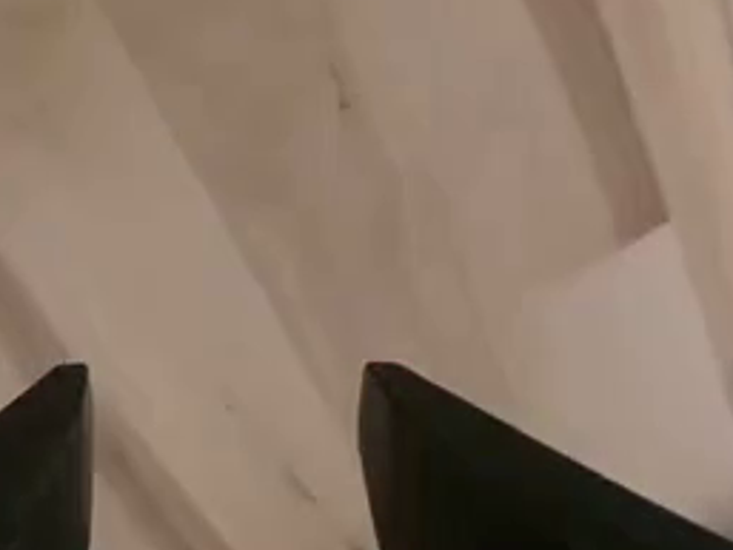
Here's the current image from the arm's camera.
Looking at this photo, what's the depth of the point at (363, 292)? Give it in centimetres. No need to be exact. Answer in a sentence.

The estimated depth of the point at (363, 292) from the camera is 22 centimetres.

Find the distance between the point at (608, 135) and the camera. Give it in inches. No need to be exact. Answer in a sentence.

The z-distance from the camera to the point at (608, 135) is 9 inches.

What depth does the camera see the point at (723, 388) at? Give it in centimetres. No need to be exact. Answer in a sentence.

The distance from the camera to the point at (723, 388) is 27 centimetres.

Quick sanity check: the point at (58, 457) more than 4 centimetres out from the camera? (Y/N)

Y.

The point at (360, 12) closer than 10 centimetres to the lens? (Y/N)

N.

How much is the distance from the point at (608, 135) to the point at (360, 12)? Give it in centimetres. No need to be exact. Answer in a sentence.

Measured point to point, the point at (608, 135) and the point at (360, 12) are 7 centimetres apart.

